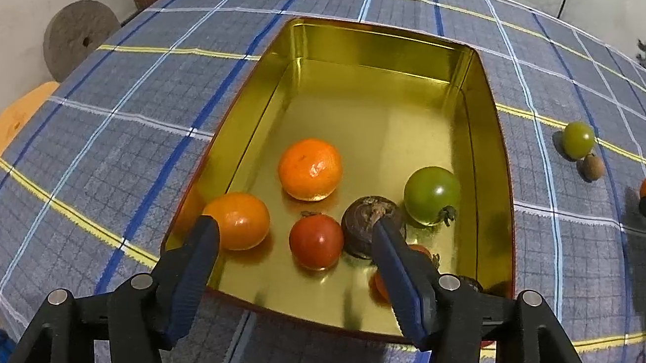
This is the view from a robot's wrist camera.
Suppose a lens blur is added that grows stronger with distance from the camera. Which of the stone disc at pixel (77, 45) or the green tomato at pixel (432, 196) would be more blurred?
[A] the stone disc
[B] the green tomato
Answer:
A
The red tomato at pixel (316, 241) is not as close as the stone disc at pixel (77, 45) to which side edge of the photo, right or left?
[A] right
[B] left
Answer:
B
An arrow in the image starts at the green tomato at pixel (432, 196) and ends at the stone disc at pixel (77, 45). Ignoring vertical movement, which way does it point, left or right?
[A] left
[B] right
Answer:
A
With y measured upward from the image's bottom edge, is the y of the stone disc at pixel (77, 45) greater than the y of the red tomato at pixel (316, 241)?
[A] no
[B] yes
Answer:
B
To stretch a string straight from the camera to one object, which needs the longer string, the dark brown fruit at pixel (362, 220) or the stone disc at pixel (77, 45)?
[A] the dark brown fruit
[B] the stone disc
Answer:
B
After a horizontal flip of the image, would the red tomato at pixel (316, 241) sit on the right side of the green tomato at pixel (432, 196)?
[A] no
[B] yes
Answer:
B
